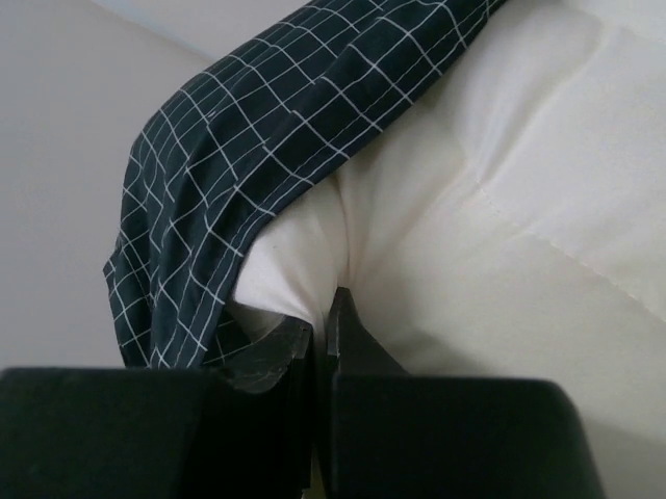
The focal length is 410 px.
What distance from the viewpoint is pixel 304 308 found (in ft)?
0.42

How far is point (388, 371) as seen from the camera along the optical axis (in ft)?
0.26

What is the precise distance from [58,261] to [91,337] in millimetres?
121

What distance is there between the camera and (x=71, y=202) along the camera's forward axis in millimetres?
600

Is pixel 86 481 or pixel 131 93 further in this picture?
pixel 131 93

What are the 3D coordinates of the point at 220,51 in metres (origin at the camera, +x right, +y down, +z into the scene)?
(-0.201, -0.331, 0.684)

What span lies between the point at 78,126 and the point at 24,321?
11.50 inches

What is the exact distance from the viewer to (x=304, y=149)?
0.15 m

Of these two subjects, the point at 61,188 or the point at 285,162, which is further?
the point at 61,188

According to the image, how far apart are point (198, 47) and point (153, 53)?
2.85 inches

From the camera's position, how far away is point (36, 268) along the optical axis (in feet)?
1.89

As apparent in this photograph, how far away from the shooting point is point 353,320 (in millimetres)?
112

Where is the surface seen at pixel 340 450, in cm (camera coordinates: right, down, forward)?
(0.0, 1.5, 3.1)

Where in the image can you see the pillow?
(521, 208)

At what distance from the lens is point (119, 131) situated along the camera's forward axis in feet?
2.09

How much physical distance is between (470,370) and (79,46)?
72.8cm

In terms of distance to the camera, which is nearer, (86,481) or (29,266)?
(86,481)

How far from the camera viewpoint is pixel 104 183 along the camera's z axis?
62.3 centimetres
